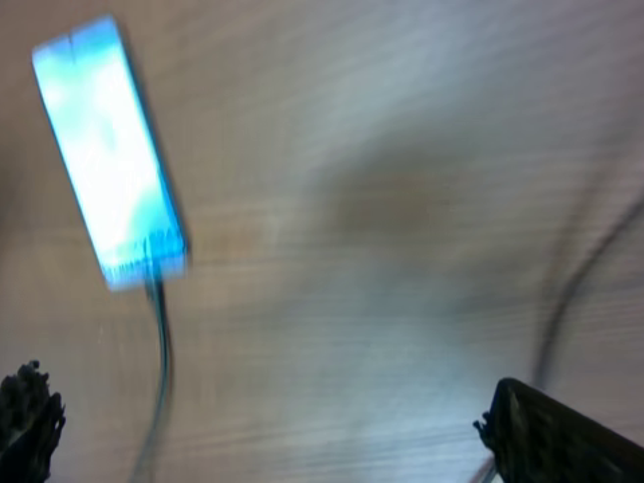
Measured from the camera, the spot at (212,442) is 33.7 cm away.
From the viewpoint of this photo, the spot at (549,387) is 28.5 cm away.
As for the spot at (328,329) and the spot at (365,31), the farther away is the spot at (328,329).
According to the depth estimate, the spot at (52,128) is 30.8 cm from the camera.
